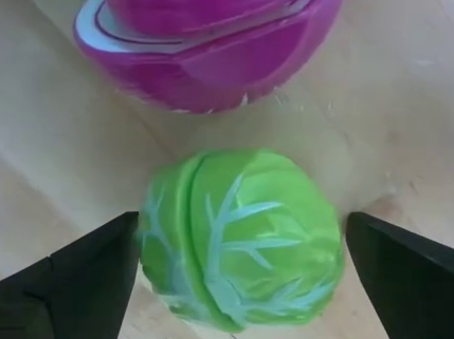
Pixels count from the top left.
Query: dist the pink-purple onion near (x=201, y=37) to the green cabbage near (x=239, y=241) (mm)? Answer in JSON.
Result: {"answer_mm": 43}
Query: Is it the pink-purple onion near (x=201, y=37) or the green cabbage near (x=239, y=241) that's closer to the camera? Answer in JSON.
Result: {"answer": "pink-purple onion"}
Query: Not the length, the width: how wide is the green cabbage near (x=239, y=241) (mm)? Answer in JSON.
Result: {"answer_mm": 51}
